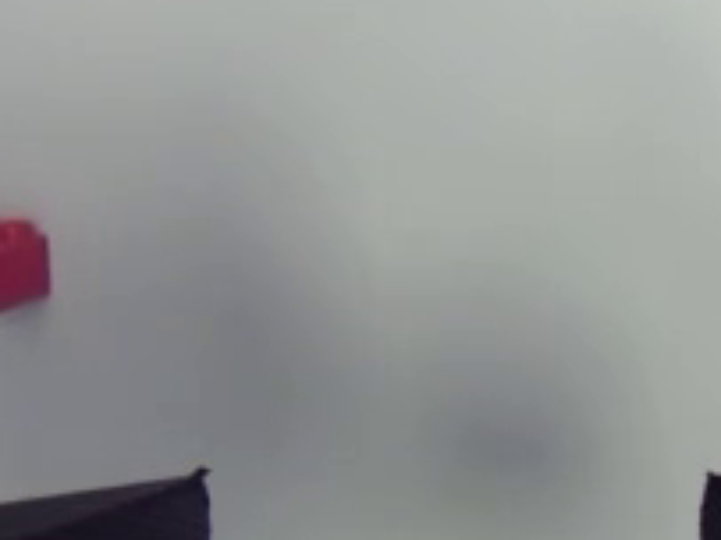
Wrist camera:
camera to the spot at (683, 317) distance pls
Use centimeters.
Looks like 17.7 cm.
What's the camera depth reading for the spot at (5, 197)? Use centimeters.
The spot at (5, 197) sits about 24.4 cm away.
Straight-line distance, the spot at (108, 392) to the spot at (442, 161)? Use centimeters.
Straight line: 13.1 cm.
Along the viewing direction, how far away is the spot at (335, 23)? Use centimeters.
Its depth is about 19.2 cm.
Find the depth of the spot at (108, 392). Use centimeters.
Estimated at 24.5 cm.
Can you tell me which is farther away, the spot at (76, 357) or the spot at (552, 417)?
That's the spot at (76, 357).
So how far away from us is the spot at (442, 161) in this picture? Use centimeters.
About 19.0 cm from the camera.
